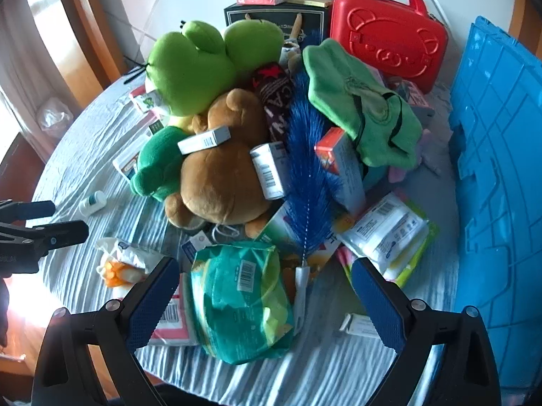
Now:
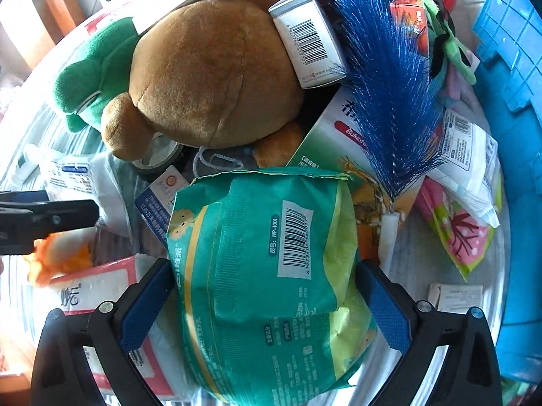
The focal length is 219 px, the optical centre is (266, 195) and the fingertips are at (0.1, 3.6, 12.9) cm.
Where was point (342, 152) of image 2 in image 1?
[285, 232]
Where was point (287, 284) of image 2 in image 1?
[241, 293]
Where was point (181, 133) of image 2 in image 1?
[207, 220]
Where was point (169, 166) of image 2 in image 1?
[200, 230]
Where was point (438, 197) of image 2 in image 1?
[348, 258]
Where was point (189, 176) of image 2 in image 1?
[210, 237]
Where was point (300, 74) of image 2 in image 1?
[264, 191]
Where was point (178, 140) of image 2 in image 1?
[205, 220]
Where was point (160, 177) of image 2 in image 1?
[196, 236]
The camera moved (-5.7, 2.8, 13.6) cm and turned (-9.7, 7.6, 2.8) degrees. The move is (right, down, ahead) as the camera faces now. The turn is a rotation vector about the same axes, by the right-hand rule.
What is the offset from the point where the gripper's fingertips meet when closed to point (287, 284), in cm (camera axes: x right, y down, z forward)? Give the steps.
In image 1: (241, 293)
Lens distortion: small
With the camera's turn undone = (241, 293) rotated by (9.7, -7.6, -2.8) degrees = (217, 255)
Parallax in x = 217 - 287 = -70 px
Pixels from centre = 217 - 266 = -49 px
Depth = (focal length * move right - pixels from centre * move ahead) / parallax = (219 * (-5.7) - (-49) * 13.6) / (-70) = (-1248.3 - (-666.4)) / (-70) = -581.9 / (-70) = 8.3 cm
Right of the camera ~ 0.8 cm
Down from the camera ~ 3.6 cm
From the fingertips = (right, down, depth) - fingertips = (0.8, 3.6, 8.3) - (0.1, 3.6, 12.9) = (0.7, 0.0, -4.6) cm
Would closing now pinch that exact spot? maybe
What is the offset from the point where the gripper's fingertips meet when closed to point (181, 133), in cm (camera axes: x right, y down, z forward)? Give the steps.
In image 1: (207, 220)
Lens distortion: too large to triangulate
Depth ~ 12.1 cm
Right of the camera ~ -5.2 cm
Down from the camera ~ -3.8 cm
From the fingertips = (right, down, depth) - fingertips = (-5.2, -3.8, 12.1) - (0.1, 3.6, 12.9) = (-5.3, -7.4, -0.8) cm
Would closing now pinch that exact spot? no
